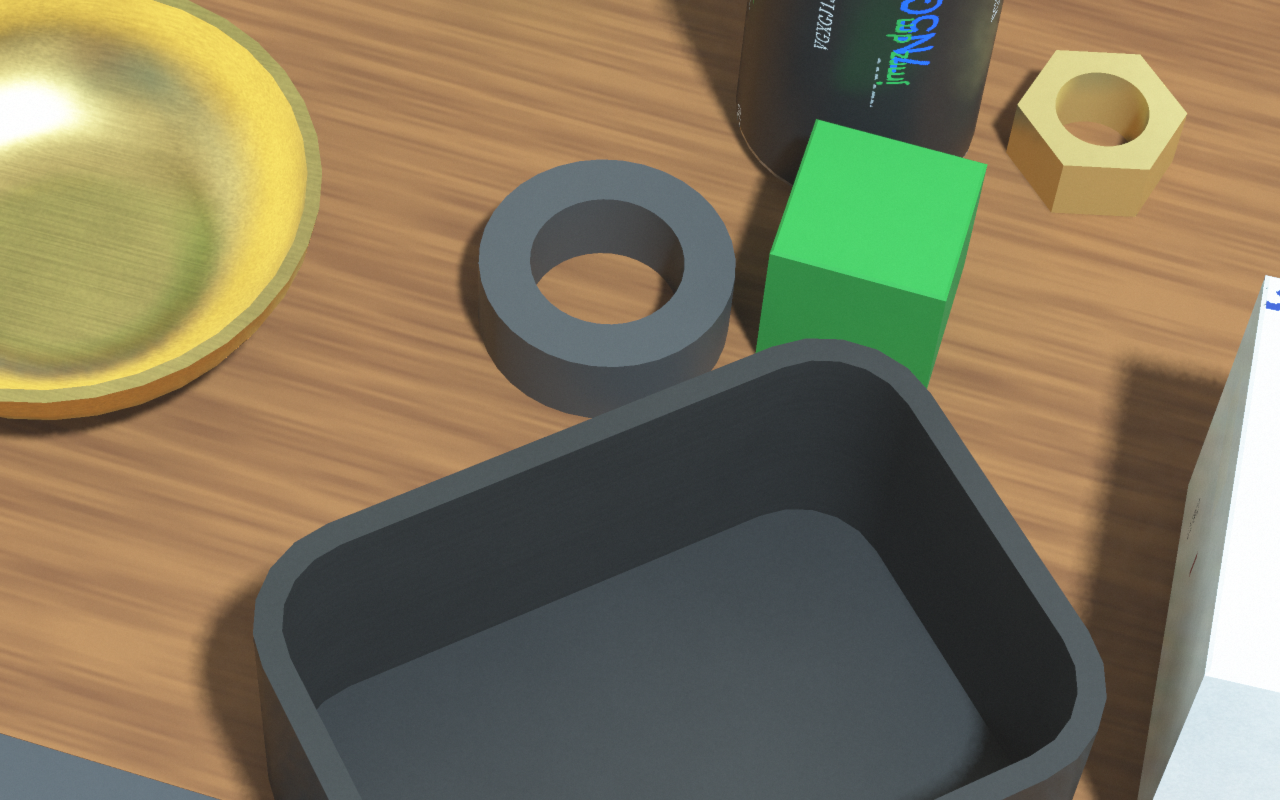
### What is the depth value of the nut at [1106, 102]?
68.9 cm.

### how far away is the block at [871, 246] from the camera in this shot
62.8 cm.

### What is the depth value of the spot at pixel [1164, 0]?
71.7 cm.

